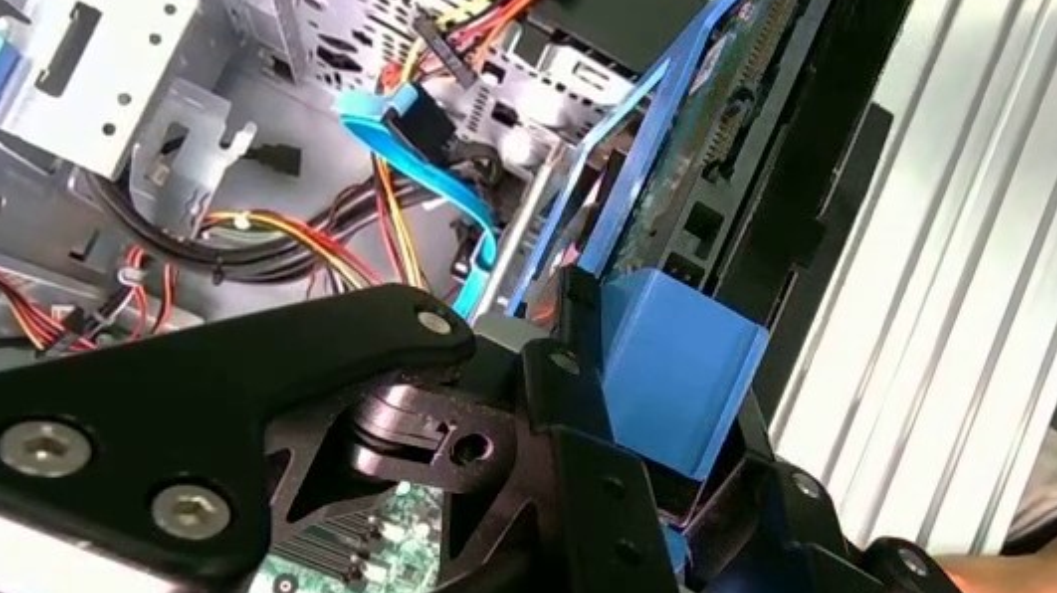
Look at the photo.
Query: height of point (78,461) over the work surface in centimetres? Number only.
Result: 34.4
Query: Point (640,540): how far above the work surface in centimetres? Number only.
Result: 33.7
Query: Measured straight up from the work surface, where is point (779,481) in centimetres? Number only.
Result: 30.5
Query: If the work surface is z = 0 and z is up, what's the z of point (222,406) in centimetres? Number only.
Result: 33.3
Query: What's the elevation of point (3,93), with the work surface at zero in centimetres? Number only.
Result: 16.2
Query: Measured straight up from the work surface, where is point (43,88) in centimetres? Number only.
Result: 16.2
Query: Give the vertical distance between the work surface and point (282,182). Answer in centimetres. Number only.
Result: 0.0
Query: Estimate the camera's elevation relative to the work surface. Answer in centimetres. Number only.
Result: 41.8
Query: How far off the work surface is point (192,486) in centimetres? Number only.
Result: 34.2
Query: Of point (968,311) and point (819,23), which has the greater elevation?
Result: point (819,23)
